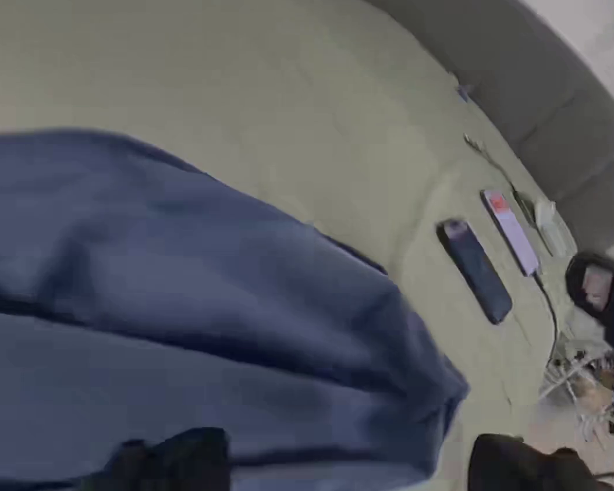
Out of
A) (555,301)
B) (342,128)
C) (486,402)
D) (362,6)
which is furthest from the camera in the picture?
(362,6)

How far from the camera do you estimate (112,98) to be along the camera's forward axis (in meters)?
0.276

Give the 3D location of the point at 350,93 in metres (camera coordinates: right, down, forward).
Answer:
(0.058, -0.225, 0.457)

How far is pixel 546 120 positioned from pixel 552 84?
0.088 m

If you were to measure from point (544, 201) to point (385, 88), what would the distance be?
0.394m

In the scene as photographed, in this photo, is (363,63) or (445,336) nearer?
(445,336)

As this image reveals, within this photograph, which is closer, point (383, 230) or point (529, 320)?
point (383, 230)

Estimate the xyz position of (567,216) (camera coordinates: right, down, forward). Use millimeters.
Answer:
(587, -89, 599)

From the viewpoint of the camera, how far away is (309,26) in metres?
0.538

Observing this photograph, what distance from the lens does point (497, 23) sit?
57.9 centimetres

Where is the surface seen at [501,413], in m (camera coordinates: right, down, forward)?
(0.222, 0.190, 0.299)

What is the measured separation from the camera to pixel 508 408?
12.14 inches

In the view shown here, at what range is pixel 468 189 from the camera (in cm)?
49.0

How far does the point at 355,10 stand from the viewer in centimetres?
70.4

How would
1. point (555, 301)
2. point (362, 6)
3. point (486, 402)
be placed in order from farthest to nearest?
point (362, 6)
point (555, 301)
point (486, 402)

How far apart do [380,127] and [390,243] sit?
19.7cm

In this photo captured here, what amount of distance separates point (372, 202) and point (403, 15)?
0.716 metres

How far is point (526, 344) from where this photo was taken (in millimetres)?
386

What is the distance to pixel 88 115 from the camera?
10.03 inches

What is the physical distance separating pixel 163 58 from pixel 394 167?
1.041 ft

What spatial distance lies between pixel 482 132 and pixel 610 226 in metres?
0.364

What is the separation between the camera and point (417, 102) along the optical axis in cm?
54.7
